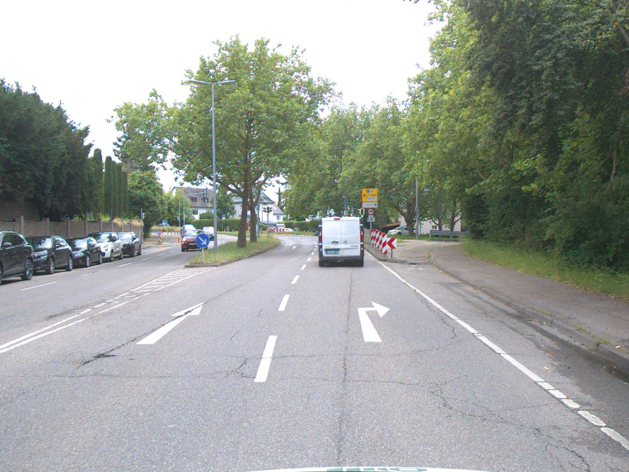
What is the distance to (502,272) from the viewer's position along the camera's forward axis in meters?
19.6

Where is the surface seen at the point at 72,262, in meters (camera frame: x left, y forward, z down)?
(10.84, 29.04, 1.12)

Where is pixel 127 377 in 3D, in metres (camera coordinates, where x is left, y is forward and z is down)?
(1.97, 6.79, 1.42)

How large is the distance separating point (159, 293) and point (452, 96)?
11842 mm

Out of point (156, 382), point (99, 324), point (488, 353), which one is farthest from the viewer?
point (99, 324)

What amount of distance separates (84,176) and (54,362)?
116 feet

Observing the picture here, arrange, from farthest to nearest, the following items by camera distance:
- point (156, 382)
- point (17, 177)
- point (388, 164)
1. point (388, 164)
2. point (17, 177)
3. point (156, 382)

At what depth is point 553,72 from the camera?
39.9ft

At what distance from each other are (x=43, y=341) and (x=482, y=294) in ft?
33.3

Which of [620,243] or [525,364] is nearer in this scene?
[525,364]

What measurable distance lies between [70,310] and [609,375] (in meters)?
10.4

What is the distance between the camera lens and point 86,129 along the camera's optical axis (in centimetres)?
3859

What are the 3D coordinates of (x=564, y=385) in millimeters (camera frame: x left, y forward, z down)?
(-2594, 6486, 1480)

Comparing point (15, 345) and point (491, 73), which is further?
point (491, 73)

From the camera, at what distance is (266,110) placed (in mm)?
36930

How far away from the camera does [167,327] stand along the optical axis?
10.3m

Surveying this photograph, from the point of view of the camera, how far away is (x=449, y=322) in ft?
34.9

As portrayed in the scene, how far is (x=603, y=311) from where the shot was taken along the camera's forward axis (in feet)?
35.0

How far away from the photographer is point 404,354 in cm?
790

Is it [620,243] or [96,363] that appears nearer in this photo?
[96,363]

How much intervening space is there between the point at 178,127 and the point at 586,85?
28419 millimetres

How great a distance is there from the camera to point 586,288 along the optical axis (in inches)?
553

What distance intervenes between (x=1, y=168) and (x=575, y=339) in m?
27.0
